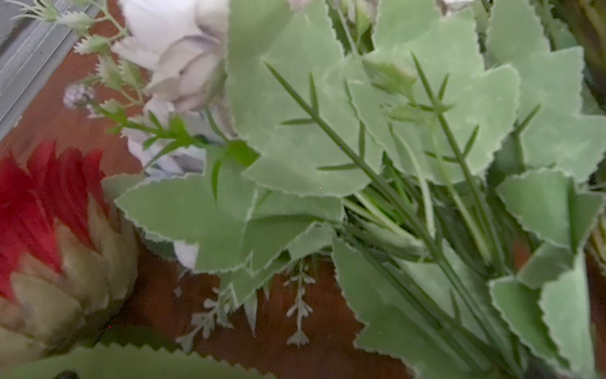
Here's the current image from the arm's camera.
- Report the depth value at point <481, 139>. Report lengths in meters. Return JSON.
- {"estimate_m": 0.126}
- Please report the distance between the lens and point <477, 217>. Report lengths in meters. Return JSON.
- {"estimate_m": 0.127}
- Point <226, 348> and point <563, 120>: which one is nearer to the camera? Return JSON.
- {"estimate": "point <563, 120>"}
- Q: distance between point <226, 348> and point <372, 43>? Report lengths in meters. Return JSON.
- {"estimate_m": 0.107}
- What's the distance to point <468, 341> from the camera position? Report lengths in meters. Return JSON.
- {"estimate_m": 0.122}
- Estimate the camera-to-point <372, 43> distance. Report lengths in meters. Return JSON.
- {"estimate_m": 0.127}
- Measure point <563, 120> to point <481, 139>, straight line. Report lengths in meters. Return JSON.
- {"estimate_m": 0.027}
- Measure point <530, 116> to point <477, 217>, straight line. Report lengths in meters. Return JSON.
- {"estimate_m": 0.035}
